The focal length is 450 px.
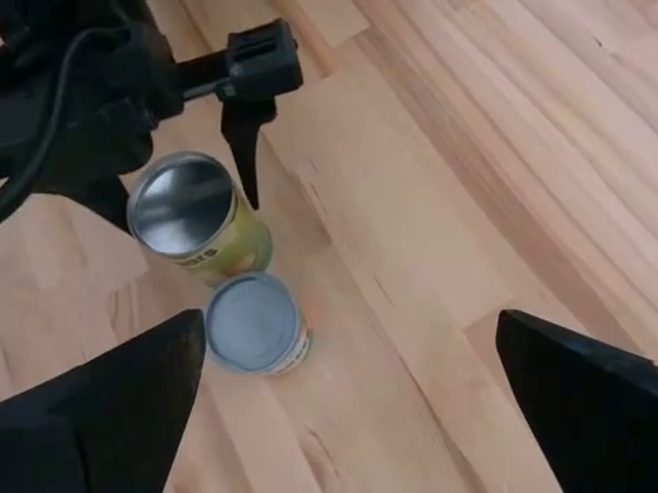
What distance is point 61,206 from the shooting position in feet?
1.27

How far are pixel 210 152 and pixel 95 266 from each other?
13.6 cm

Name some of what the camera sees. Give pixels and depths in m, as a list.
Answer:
- grey-topped can [254,325]: 0.279 m
- green can [193,211]: 0.264 m

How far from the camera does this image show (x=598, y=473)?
7.7cm

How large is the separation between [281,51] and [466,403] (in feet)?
0.81

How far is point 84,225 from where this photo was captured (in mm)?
379

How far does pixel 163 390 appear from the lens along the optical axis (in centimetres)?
8.1

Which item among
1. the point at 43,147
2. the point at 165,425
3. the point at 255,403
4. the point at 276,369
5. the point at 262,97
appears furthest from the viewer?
the point at 255,403

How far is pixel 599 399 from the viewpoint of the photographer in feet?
0.25

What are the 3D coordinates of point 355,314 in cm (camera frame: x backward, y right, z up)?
(-32.8, 1.9, -5.0)

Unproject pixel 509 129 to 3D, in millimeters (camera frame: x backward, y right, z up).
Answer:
(-361, 144, 94)

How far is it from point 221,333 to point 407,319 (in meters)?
0.13

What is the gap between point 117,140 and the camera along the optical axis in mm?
184

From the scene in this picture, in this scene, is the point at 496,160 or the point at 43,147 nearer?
the point at 43,147

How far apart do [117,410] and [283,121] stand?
349mm

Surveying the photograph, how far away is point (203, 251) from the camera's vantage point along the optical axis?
259 millimetres

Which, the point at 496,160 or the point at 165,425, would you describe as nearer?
the point at 165,425

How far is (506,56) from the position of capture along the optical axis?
383 millimetres
